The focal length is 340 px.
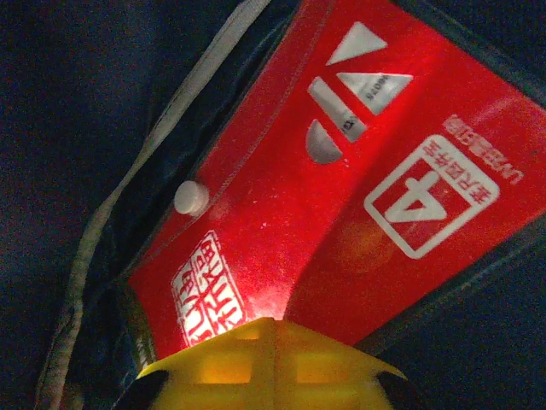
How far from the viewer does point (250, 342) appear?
0.077m

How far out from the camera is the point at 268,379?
61 millimetres

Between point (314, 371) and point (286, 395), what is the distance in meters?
0.017

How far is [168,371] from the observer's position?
0.064m

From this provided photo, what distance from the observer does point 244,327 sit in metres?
0.084

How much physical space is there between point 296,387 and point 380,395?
0.014 meters

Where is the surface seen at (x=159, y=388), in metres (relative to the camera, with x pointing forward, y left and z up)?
(0.058, 0.020, -0.032)

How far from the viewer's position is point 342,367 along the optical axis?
6.9 cm

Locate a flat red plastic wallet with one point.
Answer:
(341,171)

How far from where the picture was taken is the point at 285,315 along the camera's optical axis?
118 mm

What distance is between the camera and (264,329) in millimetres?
83

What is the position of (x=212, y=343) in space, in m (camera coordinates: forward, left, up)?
(0.075, 0.014, -0.031)

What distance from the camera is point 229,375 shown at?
7.2cm
